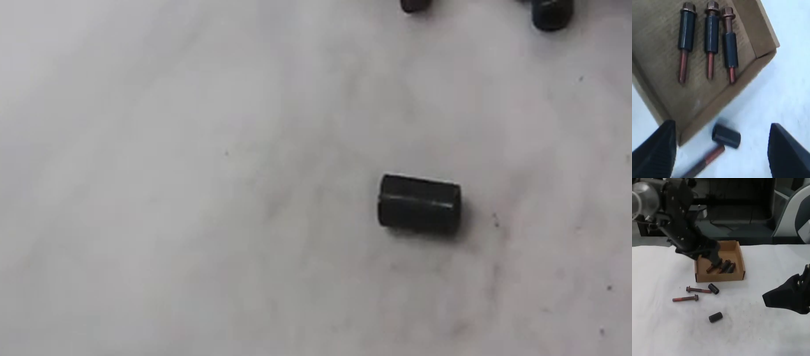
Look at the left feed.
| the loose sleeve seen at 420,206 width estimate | 2.0 centimetres |
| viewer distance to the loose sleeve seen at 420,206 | 31.4 centimetres |
